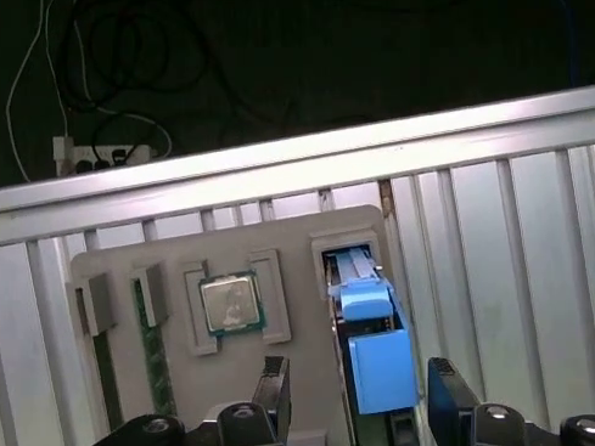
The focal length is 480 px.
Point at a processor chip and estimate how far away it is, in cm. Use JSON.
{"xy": [230, 303], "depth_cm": 30.0}
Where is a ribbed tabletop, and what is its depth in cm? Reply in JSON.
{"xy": [574, 258], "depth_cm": 32.1}
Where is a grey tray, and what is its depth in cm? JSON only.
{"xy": [296, 232], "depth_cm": 31.2}
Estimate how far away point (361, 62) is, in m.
1.14
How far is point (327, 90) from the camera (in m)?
1.14
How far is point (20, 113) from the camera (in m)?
1.16
